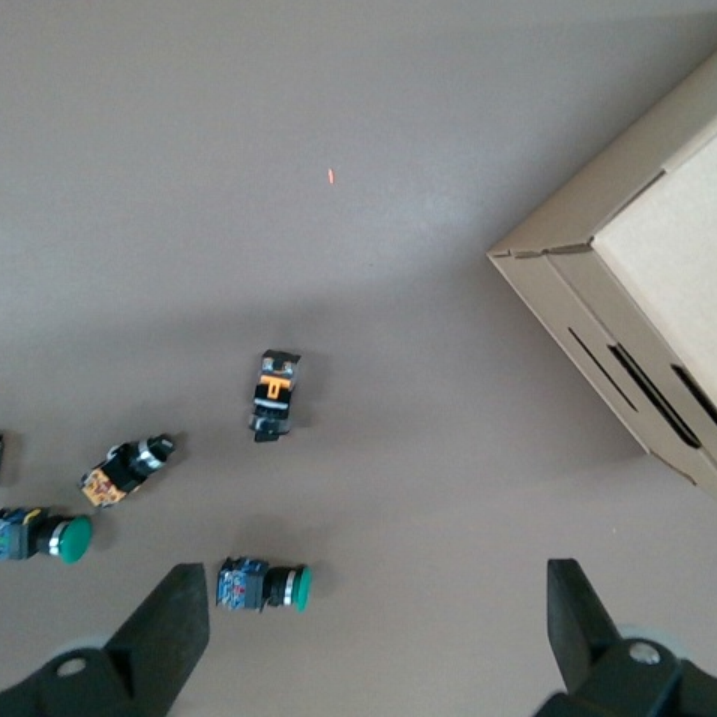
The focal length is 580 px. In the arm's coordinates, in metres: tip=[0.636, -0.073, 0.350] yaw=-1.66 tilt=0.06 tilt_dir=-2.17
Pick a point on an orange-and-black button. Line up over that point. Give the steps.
Orange-and-black button: at (275, 395)
Going straight down, the gripper lands at: (380, 370)
Offset right in the picture ≈ -0.086 m
Offset up in the picture ≈ -0.013 m
Picture right, in the arm's axes = (cos(yaw), sin(yaw)) = (cos(-1.66), sin(-1.66)) = (-0.089, -0.996)
Picture up, in the arm's axes = (-sin(yaw), cos(yaw)) = (0.996, -0.089)
Move = offset right × picture right + offset up × picture up = -0.086 × (-0.089, -0.996) + (-0.013) × (0.996, -0.089) = (-0.005, 0.087) m
New position = tip + move = (0.636, -0.073) + (-0.005, 0.087) = (0.631, 0.014) m
Distance to move = √((-0.005)² + 0.087²) = 0.087 m
Lined up before the move (within 0.02 m)? 0.087 ≥ 0.02, so no
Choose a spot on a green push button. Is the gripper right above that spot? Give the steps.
Green push button: at (266, 585)
Going straight down, the gripper lands at: (380, 370)
Offset right in the picture ≈ -0.106 m
Offset up in the picture ≈ -0.188 m
Picture right, in the arm's axes = (cos(yaw), sin(yaw)) = (cos(-1.66), sin(-1.66)) = (-0.089, -0.996)
Picture up, in the arm's axes = (-sin(yaw), cos(yaw)) = (0.996, -0.089)
Move = offset right × picture right + offset up × picture up = -0.106 × (-0.089, -0.996) + (-0.188) × (0.996, -0.089) = (-0.178, 0.122) m
New position = tip + move = (0.636, -0.073) + (-0.178, 0.122) = (0.458, 0.049) m
Distance to move = √((-0.178)² + 0.122²) = 0.216 m
Lined up (within 0.02 m)? 0.216 ≥ 0.02, so no
